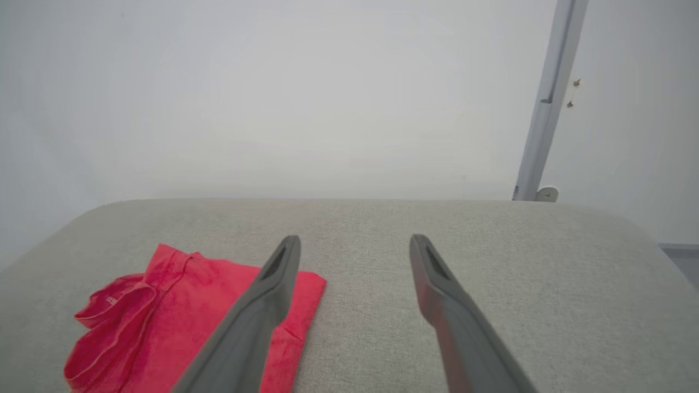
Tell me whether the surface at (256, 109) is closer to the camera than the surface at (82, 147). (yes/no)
Yes.

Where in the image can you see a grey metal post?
(548, 103)

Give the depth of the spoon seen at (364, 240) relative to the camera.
I can't see the spoon here.

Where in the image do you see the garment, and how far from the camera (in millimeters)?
(164, 316), 252 mm

